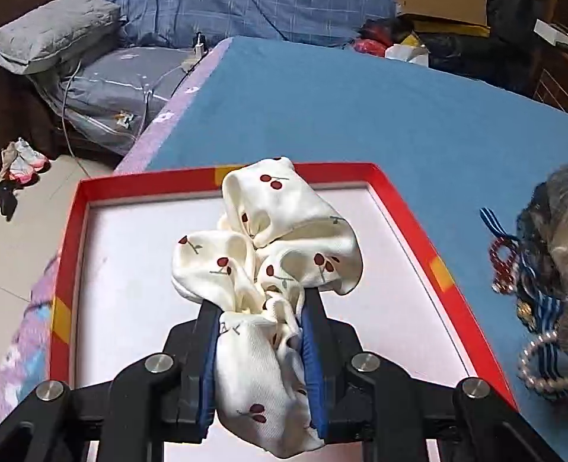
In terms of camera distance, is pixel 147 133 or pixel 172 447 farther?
pixel 147 133

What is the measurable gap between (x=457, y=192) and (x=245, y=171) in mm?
319

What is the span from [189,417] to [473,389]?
0.063 metres

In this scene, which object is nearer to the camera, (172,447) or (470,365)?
(172,447)

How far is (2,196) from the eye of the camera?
1.233 metres

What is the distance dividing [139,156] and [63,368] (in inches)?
9.17

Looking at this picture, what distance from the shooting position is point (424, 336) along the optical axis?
0.243 meters

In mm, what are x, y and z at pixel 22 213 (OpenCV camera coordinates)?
(-1088, -48, 1239)

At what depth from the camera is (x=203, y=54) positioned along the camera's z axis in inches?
55.31

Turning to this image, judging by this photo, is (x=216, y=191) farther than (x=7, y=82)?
No

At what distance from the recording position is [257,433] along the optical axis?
0.282ft

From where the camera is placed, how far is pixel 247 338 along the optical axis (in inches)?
3.52

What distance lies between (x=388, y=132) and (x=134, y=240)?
32.5cm

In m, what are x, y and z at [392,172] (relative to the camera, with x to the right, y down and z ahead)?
(0.116, -0.061, 0.375)

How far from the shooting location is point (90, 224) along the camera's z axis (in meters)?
0.264

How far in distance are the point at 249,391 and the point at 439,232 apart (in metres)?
0.287

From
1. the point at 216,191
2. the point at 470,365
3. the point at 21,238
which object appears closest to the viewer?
the point at 470,365

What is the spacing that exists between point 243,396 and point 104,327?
17.0 cm

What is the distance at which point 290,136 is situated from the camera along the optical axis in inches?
15.62

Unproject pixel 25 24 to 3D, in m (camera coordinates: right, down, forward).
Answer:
(-1.047, -0.818, 1.022)

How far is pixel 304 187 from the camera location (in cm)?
12.0

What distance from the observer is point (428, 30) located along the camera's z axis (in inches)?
44.96

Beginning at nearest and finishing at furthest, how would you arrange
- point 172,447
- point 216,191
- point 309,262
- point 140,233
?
1. point 309,262
2. point 172,447
3. point 140,233
4. point 216,191
